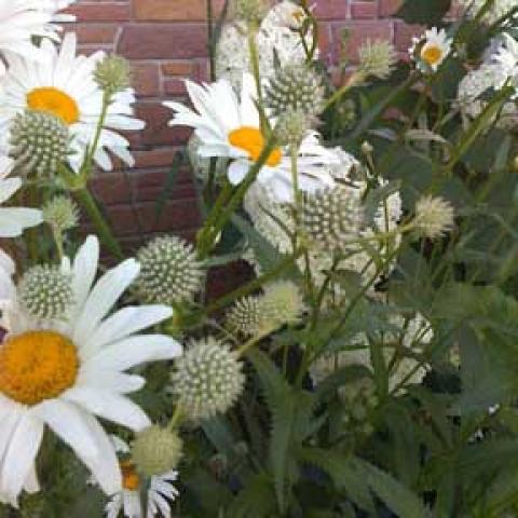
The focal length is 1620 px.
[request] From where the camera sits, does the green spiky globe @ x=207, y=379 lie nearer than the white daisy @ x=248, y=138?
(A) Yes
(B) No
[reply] A
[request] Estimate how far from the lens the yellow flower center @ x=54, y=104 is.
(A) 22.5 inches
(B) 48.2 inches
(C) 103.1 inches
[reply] A
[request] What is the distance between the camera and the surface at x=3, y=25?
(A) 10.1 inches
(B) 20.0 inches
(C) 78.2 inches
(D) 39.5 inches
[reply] B
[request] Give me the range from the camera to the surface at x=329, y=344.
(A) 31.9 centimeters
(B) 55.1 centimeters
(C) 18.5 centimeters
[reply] B
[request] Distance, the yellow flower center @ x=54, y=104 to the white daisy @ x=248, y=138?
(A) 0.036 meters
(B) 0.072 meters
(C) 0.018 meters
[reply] B
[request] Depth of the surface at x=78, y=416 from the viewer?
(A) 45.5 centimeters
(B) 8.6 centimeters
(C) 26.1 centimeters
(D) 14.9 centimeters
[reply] A
